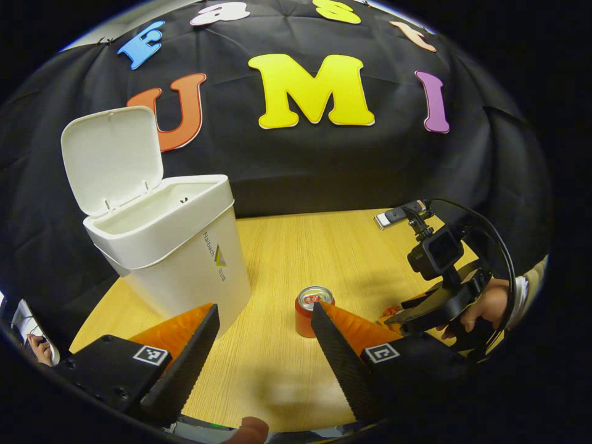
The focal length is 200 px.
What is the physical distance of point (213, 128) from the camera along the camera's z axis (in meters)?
0.466

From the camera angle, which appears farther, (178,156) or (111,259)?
(178,156)

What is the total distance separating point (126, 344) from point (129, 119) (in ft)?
1.213

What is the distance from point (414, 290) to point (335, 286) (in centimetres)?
19.6

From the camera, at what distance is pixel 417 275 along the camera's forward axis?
411 millimetres

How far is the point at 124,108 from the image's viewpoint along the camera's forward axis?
177mm

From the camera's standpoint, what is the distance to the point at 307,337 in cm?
29.4

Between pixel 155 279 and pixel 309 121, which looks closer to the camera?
pixel 155 279

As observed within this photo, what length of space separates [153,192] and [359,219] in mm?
606

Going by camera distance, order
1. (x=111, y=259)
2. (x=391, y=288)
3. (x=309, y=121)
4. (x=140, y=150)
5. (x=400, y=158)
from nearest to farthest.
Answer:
(x=111, y=259)
(x=140, y=150)
(x=391, y=288)
(x=309, y=121)
(x=400, y=158)

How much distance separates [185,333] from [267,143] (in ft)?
1.736

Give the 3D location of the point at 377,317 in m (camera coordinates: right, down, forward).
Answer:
(0.168, 0.210, 0.324)

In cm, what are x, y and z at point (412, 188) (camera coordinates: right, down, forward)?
(42.5, -13.8, 61.7)

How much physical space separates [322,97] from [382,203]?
1.455ft

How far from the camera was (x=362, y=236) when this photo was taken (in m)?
0.563

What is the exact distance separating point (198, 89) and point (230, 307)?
2.125 feet

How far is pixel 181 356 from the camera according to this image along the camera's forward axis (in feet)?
0.200

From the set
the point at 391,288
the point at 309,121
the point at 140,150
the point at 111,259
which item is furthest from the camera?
the point at 309,121

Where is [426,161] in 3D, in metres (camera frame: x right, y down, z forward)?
(0.464, -0.236, 0.550)

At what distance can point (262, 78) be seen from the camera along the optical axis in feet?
1.316

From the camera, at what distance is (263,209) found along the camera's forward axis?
648 millimetres

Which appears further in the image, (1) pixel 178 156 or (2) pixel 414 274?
(1) pixel 178 156

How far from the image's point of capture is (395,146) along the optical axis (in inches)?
20.65
